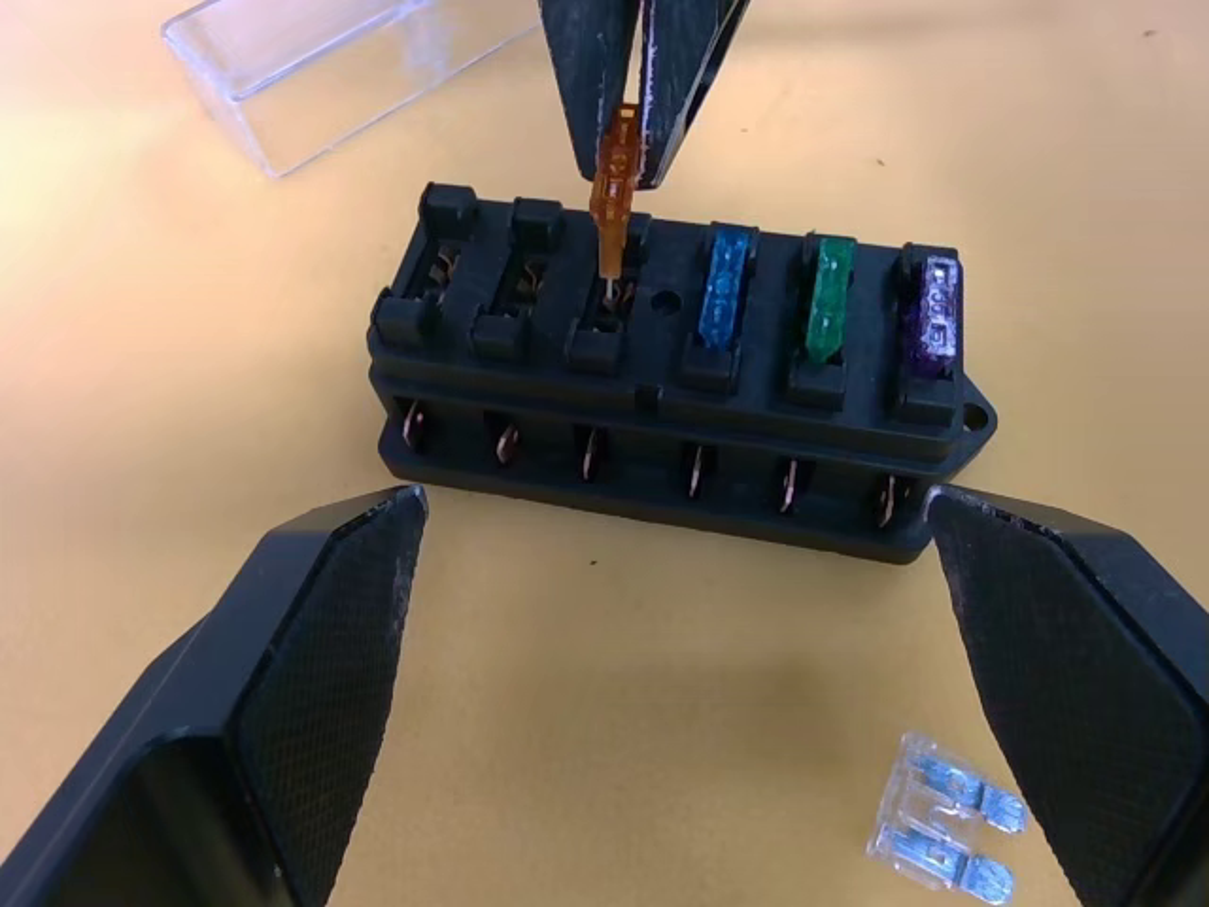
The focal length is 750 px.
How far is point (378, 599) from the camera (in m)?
0.09
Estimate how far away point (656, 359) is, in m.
0.12
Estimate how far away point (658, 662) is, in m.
0.12
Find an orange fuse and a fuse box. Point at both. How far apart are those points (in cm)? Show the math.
Orange fuse: at (618, 178), depth ≈ 9.8 cm
Fuse box: at (660, 378), depth ≈ 11.4 cm
Gap in the image plane ≈ 2.6 cm
Depth gap = 11.4 − 9.8 = 1.6 cm
Straight-line distance = √(gap in the image plane² + depth gap²) = √(2.6² + 1.6²) = 3.1 cm
